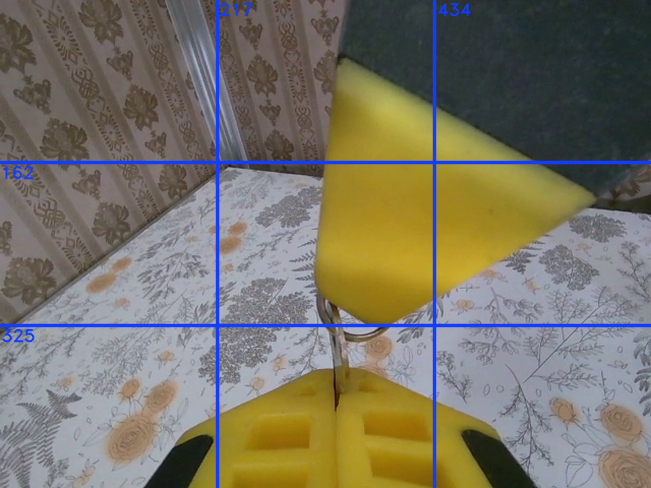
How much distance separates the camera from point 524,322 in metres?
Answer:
0.392
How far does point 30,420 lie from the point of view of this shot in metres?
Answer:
0.389
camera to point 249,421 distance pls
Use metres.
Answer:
0.069
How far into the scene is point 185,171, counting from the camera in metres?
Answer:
0.756
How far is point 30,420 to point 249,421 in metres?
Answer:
0.450
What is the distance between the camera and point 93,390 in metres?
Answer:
0.406
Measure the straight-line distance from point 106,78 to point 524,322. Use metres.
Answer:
0.657
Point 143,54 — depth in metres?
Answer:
0.639
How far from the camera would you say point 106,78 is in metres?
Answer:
0.594
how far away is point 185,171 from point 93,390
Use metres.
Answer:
0.457
